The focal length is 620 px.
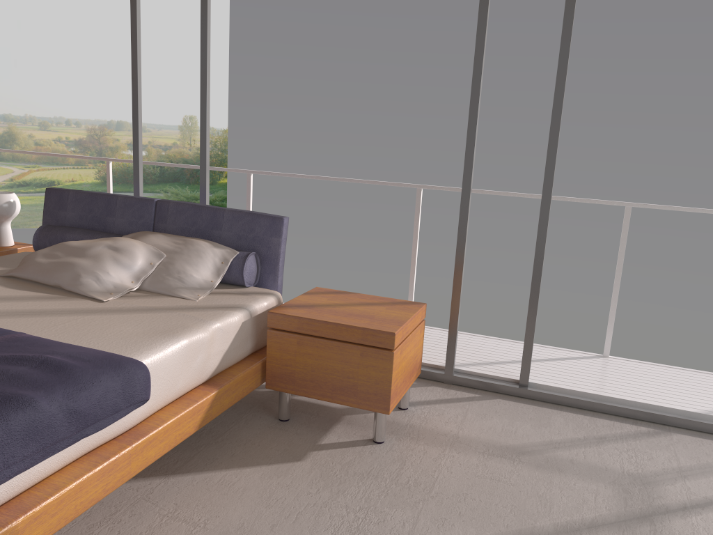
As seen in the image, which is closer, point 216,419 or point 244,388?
point 244,388

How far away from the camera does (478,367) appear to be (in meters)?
3.71

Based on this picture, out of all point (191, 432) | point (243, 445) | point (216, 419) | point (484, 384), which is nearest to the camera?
point (191, 432)

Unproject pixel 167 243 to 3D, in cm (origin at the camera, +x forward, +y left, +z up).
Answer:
(330, 101, 13)

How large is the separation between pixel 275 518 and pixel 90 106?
21.6 m

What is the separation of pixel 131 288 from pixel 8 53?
20381 mm

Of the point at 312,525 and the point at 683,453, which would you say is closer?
the point at 312,525

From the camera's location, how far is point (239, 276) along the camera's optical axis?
3.23m

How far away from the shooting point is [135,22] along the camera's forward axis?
3.92 meters

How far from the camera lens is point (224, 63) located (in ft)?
75.1

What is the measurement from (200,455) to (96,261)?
3.66 ft

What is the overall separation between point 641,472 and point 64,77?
72.1ft

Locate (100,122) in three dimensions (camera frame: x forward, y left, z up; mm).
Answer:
(21229, 8798, 4991)

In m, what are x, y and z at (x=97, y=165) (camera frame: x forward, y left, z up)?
(21.46, 9.02, 3.55)

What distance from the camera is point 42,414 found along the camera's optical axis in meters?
1.78

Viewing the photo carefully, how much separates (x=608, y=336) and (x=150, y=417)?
293cm

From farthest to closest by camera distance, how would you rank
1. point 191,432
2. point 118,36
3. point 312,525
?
point 118,36 → point 191,432 → point 312,525

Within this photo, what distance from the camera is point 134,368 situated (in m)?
2.15

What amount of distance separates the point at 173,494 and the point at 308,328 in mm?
892

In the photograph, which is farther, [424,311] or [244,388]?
[424,311]

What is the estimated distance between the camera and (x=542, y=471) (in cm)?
272

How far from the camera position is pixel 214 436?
9.34ft

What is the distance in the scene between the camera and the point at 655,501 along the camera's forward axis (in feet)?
8.32
